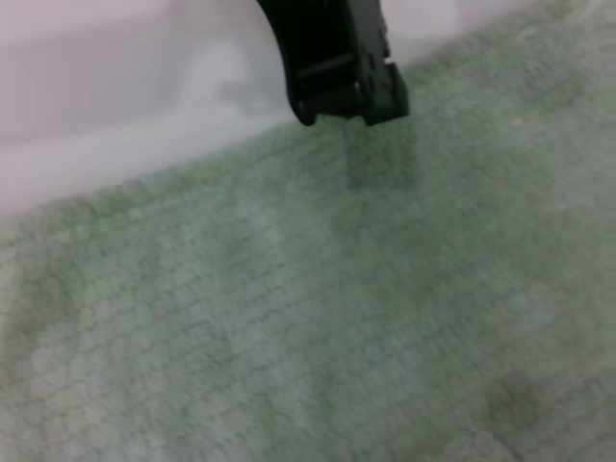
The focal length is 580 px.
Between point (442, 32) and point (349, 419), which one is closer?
point (349, 419)

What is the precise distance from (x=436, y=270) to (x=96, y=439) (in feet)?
0.489

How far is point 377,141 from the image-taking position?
0.270m

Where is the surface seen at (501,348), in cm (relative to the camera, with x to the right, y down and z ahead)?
(7.6, 4.7, 23.7)

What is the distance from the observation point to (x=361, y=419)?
0.738 feet

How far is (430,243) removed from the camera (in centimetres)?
25.3

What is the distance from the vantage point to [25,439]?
21.9 cm

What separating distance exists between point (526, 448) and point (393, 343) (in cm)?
6.3

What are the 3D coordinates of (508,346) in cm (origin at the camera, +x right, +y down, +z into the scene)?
(7.8, 4.6, 23.7)

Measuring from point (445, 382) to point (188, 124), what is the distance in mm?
160

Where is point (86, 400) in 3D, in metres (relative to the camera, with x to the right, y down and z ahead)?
(-0.087, 0.064, 0.224)

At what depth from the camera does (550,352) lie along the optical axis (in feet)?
0.778

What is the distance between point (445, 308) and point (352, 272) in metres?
0.041

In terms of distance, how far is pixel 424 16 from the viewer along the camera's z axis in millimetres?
298

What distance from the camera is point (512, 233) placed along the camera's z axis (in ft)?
0.838

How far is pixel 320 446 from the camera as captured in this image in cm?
22.1

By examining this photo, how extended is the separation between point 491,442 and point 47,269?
0.613 ft

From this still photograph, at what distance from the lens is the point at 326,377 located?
230 millimetres

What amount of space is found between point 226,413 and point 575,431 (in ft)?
0.439
